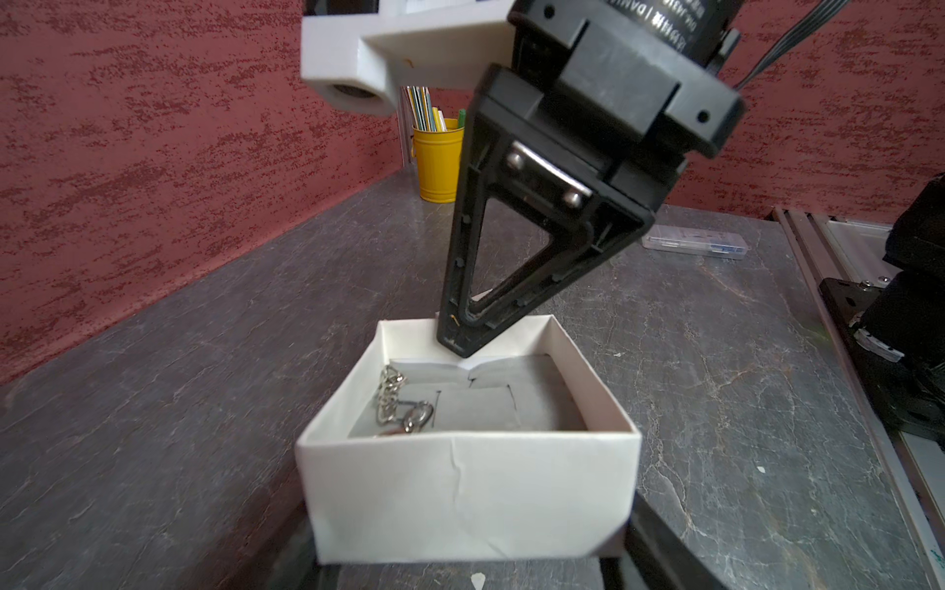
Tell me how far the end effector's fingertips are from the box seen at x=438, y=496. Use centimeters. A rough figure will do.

3cm

